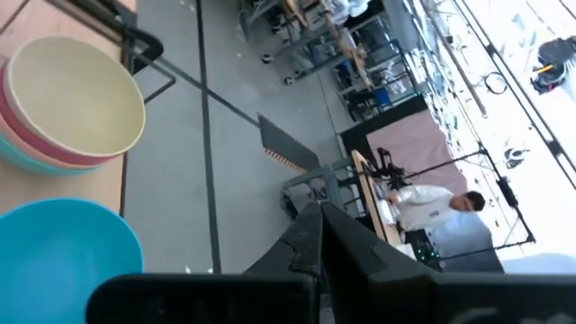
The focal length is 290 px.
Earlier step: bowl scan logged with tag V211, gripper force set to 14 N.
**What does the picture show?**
A tilted wrist-camera view of a workshop or lab, with colourful bowls on the left, a black gripper at the bottom and a person in white at a table in the background.

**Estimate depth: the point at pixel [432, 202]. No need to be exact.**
~2.6 metres.

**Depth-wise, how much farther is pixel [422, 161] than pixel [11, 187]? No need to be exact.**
~3.6 metres.

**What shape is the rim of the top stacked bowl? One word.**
Round

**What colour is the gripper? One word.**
Black

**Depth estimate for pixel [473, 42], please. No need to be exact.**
~3.7 metres.

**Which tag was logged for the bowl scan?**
The bowl scan was logged with tag V211.

